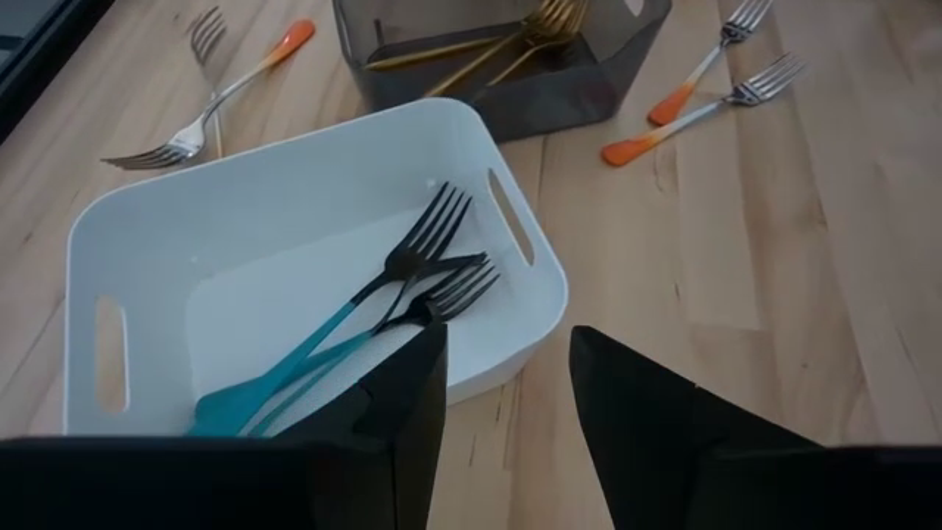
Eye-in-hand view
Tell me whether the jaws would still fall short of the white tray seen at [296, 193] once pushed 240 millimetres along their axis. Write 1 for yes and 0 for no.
0
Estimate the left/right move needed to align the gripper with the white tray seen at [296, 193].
Looks like 10.7 centimetres to the left.
